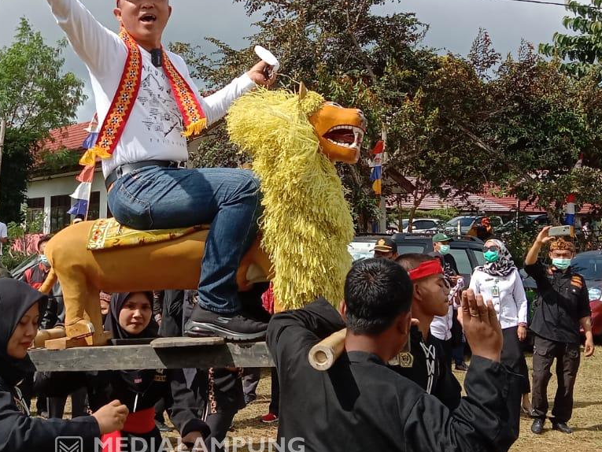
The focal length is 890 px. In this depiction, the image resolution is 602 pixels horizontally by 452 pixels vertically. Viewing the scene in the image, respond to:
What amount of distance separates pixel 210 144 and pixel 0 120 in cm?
1084

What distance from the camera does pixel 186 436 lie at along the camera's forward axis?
554 centimetres

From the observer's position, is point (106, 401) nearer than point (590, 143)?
Yes

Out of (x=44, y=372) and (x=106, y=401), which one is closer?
(x=44, y=372)

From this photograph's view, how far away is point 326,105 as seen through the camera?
11.9 feet

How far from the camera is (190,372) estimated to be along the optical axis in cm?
655

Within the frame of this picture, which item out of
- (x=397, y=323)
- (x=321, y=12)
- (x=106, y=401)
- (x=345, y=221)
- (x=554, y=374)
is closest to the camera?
(x=397, y=323)

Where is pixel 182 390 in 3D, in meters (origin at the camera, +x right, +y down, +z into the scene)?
(-0.76, 1.05, 5.71)

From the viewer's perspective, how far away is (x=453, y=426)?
272 centimetres

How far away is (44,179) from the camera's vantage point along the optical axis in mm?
28405

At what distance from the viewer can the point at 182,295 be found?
7.08 meters

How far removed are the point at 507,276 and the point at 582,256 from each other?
6512 mm

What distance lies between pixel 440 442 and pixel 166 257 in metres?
1.48

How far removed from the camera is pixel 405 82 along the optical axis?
17.5m

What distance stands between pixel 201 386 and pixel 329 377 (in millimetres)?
3935

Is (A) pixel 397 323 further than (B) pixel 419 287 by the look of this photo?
No

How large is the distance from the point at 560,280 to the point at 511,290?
565 mm

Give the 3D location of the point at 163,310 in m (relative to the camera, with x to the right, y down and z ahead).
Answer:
(-1.09, 0.67, 7.03)

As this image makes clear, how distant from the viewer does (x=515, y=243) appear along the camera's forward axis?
19.6 m

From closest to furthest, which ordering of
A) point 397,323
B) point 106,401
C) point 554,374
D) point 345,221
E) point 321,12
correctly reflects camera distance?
point 397,323 → point 345,221 → point 106,401 → point 554,374 → point 321,12

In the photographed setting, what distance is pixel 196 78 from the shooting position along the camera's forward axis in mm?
17906

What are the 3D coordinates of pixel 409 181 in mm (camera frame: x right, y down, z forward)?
(2190, -921, 18709)

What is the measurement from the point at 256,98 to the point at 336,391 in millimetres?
1282
